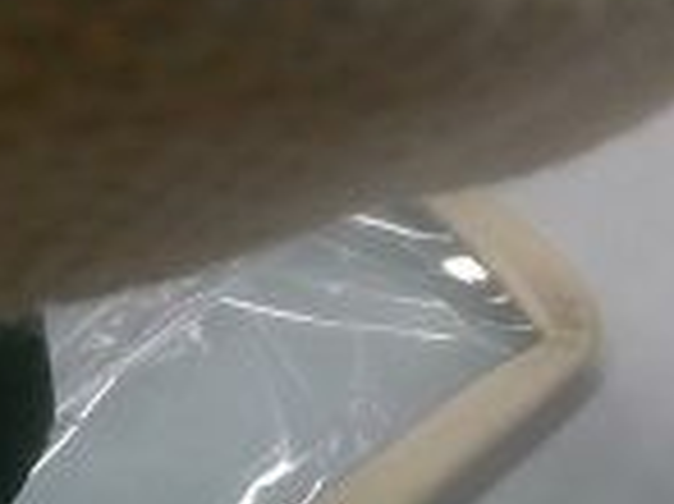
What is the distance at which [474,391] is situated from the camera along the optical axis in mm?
151

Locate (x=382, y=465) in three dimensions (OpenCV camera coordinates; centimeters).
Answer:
(0.7, 3.0, 14.3)

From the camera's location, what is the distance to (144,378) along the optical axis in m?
0.158

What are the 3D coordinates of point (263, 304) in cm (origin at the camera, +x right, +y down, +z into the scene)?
(-1.2, 0.8, 16.6)

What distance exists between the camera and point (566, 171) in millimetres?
194

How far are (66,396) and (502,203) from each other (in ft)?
0.277

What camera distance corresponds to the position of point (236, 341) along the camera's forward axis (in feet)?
0.533

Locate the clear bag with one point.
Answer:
(304, 410)

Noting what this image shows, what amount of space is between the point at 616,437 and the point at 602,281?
31mm

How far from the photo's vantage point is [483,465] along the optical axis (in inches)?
5.98

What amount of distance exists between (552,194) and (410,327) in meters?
0.045

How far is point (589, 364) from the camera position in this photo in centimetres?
16.7

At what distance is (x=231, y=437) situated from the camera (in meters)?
0.152

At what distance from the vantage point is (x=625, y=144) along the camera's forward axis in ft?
0.655

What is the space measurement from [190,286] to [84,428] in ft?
0.095
